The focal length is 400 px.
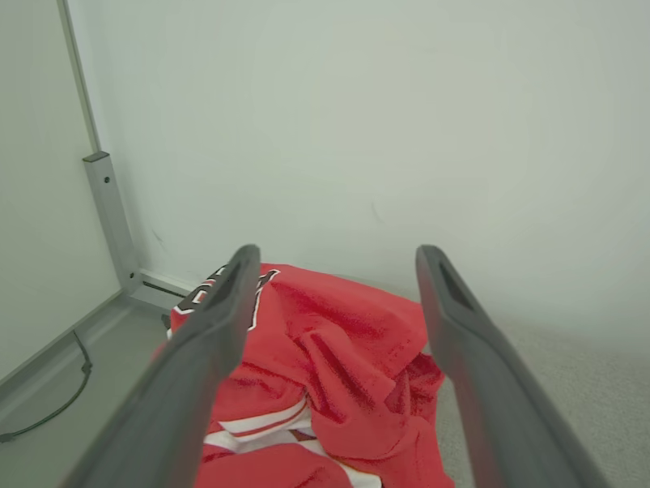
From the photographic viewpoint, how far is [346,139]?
0.539 metres

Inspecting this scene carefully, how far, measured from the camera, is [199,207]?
0.693 meters

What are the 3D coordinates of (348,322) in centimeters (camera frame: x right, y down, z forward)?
(1.9, 6.2, 31.5)

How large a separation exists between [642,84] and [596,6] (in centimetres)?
9.4

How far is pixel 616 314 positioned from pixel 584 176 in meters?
0.199

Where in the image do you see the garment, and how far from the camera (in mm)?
[333,374], 250 mm

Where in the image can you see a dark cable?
[33,422]

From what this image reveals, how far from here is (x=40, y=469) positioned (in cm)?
56.4

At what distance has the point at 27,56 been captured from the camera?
20.88 inches

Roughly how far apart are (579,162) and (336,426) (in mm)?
413

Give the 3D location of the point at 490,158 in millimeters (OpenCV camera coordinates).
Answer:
(206, -106, 482)

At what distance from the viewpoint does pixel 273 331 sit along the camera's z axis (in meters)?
0.263

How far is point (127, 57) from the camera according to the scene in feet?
1.949

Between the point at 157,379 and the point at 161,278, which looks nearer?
the point at 157,379

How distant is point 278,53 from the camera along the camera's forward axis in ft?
1.691

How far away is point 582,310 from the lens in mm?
519

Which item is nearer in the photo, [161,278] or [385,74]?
[385,74]

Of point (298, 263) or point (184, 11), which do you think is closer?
point (184, 11)

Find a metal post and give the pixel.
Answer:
(111, 220)

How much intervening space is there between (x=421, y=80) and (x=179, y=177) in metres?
0.426
